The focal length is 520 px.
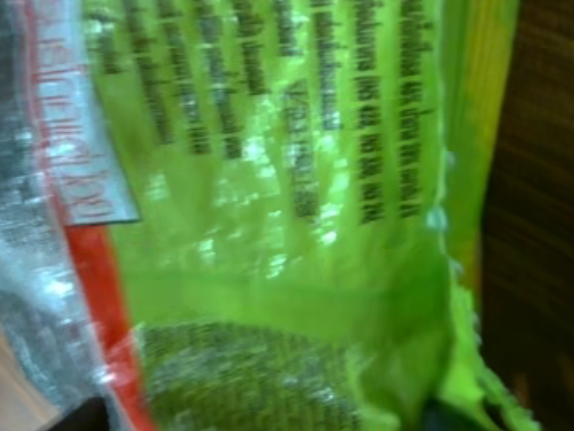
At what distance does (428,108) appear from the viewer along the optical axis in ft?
0.22

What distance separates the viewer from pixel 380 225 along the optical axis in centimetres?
7.1

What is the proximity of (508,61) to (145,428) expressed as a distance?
8.1 centimetres

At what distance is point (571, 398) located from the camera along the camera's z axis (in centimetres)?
7.9

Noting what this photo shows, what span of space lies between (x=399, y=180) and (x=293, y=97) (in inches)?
0.69

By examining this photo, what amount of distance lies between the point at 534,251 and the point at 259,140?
0.140 feet

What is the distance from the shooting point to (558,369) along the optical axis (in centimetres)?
7.9

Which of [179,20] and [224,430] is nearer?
[179,20]

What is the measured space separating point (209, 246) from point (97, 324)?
0.088ft

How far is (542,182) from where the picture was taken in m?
0.07

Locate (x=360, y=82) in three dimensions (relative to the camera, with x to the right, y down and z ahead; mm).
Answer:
(9, -16, 64)

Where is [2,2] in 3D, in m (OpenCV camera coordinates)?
(-0.042, -0.032, 0.076)

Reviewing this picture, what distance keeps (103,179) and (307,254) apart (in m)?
0.03

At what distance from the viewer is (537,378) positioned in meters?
0.08

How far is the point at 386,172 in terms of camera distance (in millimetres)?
68

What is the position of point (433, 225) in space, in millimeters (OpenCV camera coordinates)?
(20, 1, 72)

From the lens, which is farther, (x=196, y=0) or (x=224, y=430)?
(x=224, y=430)

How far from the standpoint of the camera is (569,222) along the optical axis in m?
0.07

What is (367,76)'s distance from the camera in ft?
0.21

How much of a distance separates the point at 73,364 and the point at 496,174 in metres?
0.08
